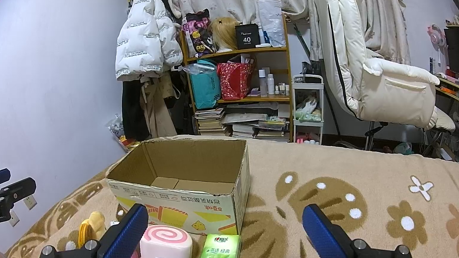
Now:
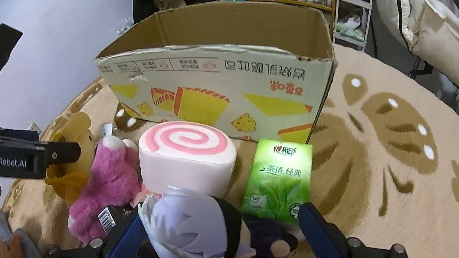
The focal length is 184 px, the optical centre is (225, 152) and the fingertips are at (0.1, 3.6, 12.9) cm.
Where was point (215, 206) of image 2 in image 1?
out of view
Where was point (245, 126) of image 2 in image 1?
[199, 227]
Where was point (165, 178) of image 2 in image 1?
[154, 254]
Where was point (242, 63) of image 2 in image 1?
[189, 198]
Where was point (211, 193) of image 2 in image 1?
out of view
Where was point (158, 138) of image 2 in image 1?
[150, 234]
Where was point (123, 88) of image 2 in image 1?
[125, 200]
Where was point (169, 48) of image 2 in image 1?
[153, 187]
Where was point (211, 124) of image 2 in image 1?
[180, 226]
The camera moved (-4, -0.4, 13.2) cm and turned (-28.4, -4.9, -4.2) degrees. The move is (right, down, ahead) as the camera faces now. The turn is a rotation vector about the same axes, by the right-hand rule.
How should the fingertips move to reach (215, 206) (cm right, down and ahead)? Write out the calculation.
In image 1: out of view, so can't triangulate
Estimated depth ~ 9.6 cm
Right of the camera = (x - centre x) * depth / focal length = (215 - 225) * 9.6 / 184 = -0.5 cm
Down from the camera = (y - centre y) * depth / focal length = (206 - 152) * 9.6 / 184 = 2.8 cm
Offset = (right, down, depth) - fingertips = (-0.5, 2.8, 9.6) - (0.1, 3.6, 12.9) = (-0.6, -0.8, -3.3) cm
If I closed now, would that point be between the fingertips? maybe
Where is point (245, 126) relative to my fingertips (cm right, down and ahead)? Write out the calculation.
In image 1: (199, 227)
Lens distortion: too large to triangulate
Estimated depth ~ 17.6 cm
Right of the camera = (x - centre x) * depth / focal length = (245 - 225) * 17.6 / 184 = 1.9 cm
Down from the camera = (y - centre y) * depth / focal length = (126 - 152) * 17.6 / 184 = -2.5 cm
Offset = (right, down, depth) - fingertips = (1.9, -2.5, 17.6) - (0.1, 3.6, 12.9) = (1.8, -6.1, 4.7) cm
If I closed now, would that point be between the fingertips? no
